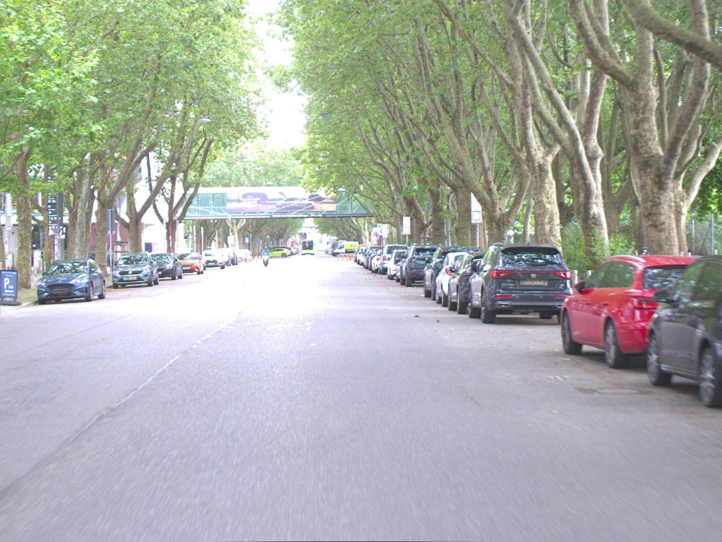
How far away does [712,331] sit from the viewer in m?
14.7

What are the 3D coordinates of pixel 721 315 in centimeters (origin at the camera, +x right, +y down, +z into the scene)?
(347, 42, 1497)

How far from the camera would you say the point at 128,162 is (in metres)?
78.9

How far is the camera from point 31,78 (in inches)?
2155

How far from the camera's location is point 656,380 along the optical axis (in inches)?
714

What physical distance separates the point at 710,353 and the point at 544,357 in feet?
20.4

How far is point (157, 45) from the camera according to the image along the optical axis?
231 feet

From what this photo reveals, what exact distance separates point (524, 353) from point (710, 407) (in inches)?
290

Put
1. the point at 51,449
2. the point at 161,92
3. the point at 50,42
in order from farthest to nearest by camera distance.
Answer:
1. the point at 161,92
2. the point at 50,42
3. the point at 51,449

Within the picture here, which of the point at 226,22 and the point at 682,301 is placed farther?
the point at 226,22

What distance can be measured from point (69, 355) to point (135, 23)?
39.6m

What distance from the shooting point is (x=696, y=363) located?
15.8m

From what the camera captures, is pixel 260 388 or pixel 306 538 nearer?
pixel 306 538

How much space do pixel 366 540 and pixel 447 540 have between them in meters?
0.42

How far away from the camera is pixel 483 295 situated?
34248 mm

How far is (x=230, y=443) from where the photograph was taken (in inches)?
482

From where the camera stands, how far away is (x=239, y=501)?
9378mm

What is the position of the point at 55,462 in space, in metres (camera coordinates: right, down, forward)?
(-2.23, 1.39, 11.27)

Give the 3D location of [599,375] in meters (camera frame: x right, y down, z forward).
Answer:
(2.90, 1.25, 18.81)

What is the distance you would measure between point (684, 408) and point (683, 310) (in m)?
1.78

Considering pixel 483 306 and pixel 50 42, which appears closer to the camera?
pixel 483 306

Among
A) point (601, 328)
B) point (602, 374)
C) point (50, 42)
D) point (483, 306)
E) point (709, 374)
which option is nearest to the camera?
point (709, 374)

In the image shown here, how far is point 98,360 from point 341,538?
14.1m
